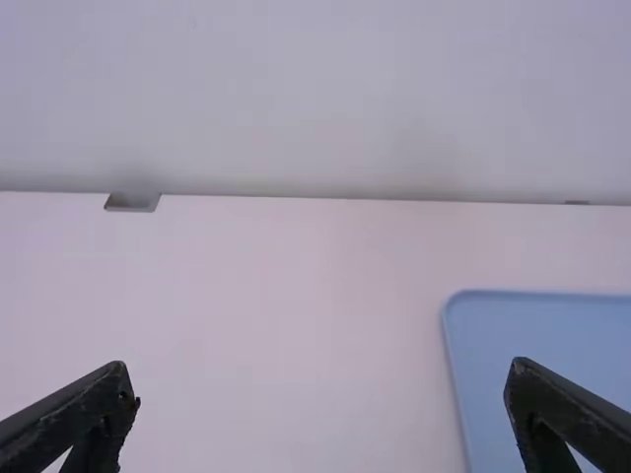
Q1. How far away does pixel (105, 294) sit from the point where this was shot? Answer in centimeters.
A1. ~39.4 cm

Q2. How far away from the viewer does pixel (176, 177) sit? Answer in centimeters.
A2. ~50.1 cm

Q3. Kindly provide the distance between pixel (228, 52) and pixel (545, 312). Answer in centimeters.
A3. ~41.1 cm

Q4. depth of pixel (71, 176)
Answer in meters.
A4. ~0.503 m

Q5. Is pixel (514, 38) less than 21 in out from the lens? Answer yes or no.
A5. yes

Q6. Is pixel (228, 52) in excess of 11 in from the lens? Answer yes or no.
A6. yes

